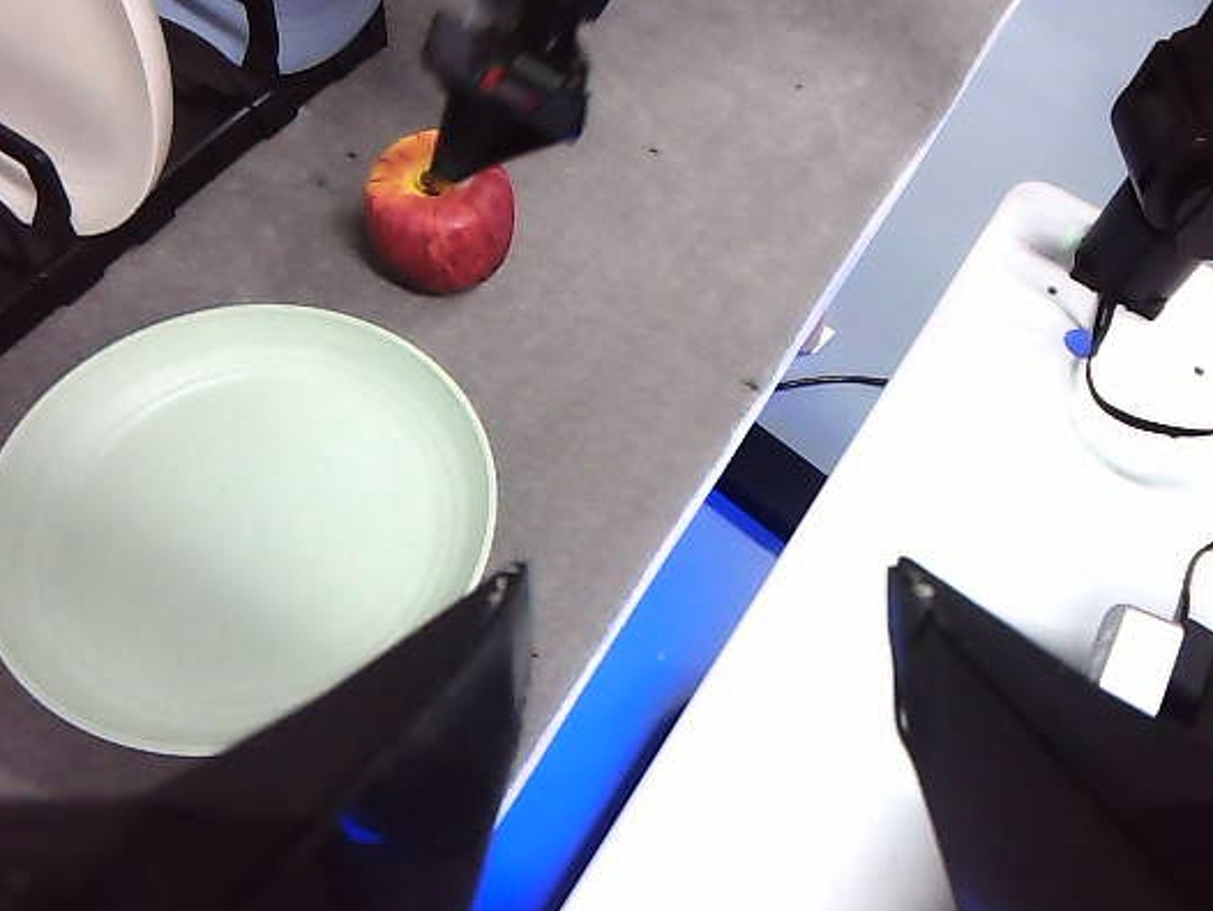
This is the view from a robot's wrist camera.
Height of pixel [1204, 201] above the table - 10cm
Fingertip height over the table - 34cm
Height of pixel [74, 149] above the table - 5cm
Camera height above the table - 46cm
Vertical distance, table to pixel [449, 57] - 15cm
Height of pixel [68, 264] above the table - 2cm
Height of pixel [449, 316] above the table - 0cm
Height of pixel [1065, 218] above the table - 0cm
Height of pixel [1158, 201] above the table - 9cm
